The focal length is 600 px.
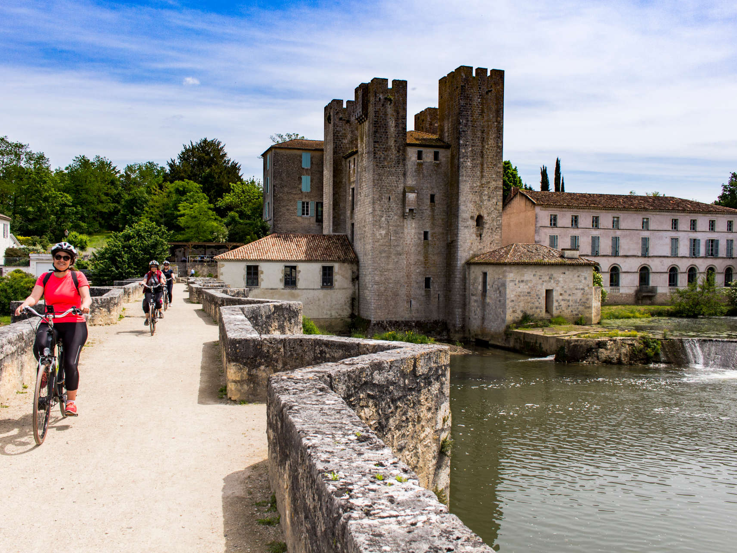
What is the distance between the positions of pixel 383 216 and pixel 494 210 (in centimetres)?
657

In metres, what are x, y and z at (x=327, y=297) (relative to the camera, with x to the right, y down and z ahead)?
(-2.42, 1.22, 35.59)

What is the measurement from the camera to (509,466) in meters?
13.0

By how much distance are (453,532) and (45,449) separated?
4.68 metres

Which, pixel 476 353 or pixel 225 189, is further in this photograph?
pixel 225 189

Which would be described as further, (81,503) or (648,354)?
(648,354)

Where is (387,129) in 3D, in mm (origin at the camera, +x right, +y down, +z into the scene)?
(1036, -8236, 33552)

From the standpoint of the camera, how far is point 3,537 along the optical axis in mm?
4019

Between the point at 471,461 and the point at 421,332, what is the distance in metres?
21.6

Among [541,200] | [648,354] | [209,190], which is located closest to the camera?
[648,354]

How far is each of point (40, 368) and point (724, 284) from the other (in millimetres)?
56028

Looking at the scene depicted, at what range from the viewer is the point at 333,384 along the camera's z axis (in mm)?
5605

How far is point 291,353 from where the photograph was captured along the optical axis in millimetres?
8242

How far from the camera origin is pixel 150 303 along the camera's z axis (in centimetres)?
1361

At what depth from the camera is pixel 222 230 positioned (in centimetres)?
5731

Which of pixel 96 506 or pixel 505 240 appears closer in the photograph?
pixel 96 506

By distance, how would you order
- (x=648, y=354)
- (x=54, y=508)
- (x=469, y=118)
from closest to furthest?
(x=54, y=508)
(x=648, y=354)
(x=469, y=118)

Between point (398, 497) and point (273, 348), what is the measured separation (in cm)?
549

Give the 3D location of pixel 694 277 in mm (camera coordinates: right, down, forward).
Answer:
(26906, 49, 49946)

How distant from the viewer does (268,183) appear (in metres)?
46.1

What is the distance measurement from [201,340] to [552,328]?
853 inches

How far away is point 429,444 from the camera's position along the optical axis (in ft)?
24.5

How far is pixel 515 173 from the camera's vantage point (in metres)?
59.2
